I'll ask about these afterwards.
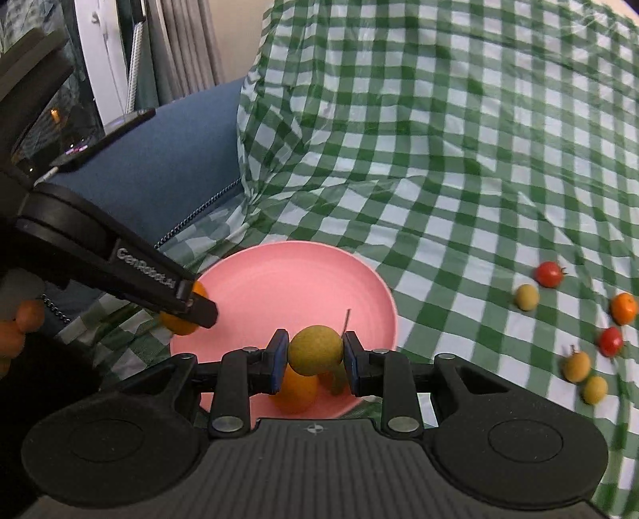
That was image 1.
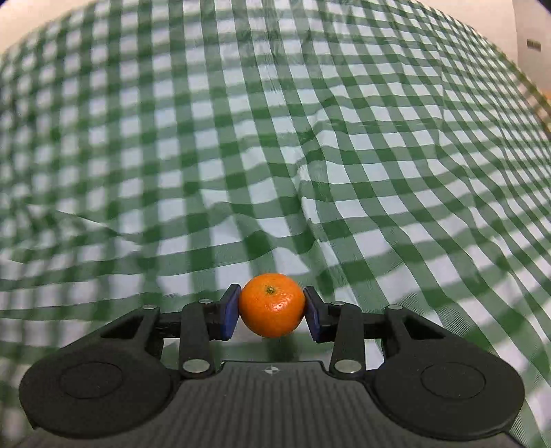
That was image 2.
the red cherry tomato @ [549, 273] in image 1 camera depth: 25.8cm
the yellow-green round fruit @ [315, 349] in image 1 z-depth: 12.9cm
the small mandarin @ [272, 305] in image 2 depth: 11.6cm
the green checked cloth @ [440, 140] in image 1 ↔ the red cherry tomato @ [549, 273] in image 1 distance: 26.5cm
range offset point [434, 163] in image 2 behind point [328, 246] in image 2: 8.5cm
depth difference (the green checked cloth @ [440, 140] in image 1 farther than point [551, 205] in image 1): 7.5cm
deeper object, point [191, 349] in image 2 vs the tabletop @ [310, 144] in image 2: the tabletop @ [310, 144] in image 2
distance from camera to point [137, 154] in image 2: 33.2cm
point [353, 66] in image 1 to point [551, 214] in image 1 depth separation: 13.2cm
